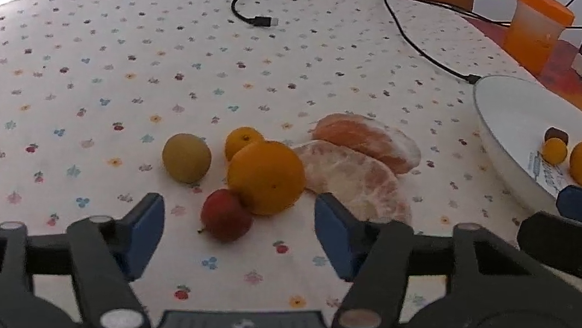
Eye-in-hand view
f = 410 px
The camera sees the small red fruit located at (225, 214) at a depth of 18.1 cm.
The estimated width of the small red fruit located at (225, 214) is 2.3 cm.
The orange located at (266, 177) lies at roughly 19.4 cm from the camera.
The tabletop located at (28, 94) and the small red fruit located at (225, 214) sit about 16.8 cm from each other.
